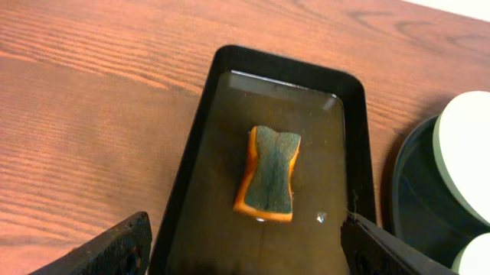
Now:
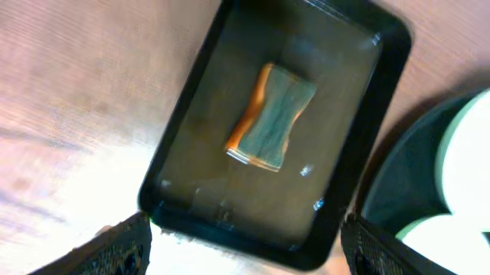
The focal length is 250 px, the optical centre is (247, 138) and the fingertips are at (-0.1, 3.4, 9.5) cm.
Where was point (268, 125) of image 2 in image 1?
[268, 176]
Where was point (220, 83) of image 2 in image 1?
[214, 156]
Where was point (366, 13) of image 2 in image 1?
[318, 77]
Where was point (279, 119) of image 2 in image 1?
[276, 168]
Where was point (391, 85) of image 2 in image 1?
[362, 120]
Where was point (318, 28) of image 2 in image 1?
[286, 99]
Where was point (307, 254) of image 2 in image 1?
out of view
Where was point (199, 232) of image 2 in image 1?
out of view
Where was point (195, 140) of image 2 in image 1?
[202, 209]
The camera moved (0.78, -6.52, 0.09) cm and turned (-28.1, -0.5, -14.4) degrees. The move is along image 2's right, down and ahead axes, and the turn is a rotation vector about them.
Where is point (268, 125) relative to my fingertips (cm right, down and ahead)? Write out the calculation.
In image 1: (268, 176)
Lens distortion: small
With the camera's turn undone = (268, 176) rotated by (28.1, 0.5, 14.4) degrees = (277, 56)
Shift in y = 56 − 125 = -69 px
Pixels from centre = 56 − 138 = -82 px
Depth = (focal length × move down − pixels from centre × move ahead) / shift = (250 × (-6.52) − (-82) × 0.09) / (-69) = (-1630 − (-7.38)) / (-69) = -1622.62 / (-69) = 23.5 cm
Right of the camera = (x − centre x) × depth / focal length = (268 − 247) × 23.5 / 250 = 2.0 cm
Down from the camera = (y − centre y) × depth / focal length = (125 − 138) × 23.5 / 250 = -1.2 cm
Offset = (right, down, depth) − fingertips = (2.0, -1.2, 23.5) − (-0.1, 3.4, 9.5) = (2.1, -4.6, 14.0) cm
If I closed now, would that point be between the fingertips? no
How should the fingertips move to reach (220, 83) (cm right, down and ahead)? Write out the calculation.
In image 1: (214, 156)
Lens distortion: small
With the camera's turn undone = (214, 156) rotated by (28.1, 0.5, 14.4) degrees = (226, 18)
Shift in y = 18 − 83 = -65 px
Pixels from centre = 18 − 138 = -120 px
Depth = (focal length × move down − pixels from centre × move ahead) / shift = (250 × (-6.52) − (-120) × 0.09) / (-65) = (-1630 − (-10.8)) / (-65) = -1619.2 / (-65) = 24.9 cm
Right of the camera = (x − centre x) × depth / focal length = (220 − 247) × 24.9 / 250 = -2.7 cm
Down from the camera = (y − centre y) × depth / focal length = (83 − 138) × 24.9 / 250 = -5.5 cm
Offset = (right, down, depth) − fingertips = (-2.7, -5.5, 24.9) − (-0.1, 3.4, 9.5) = (-2.6, -8.9, 15.4) cm
If I closed now, would that point be between the fingertips? no
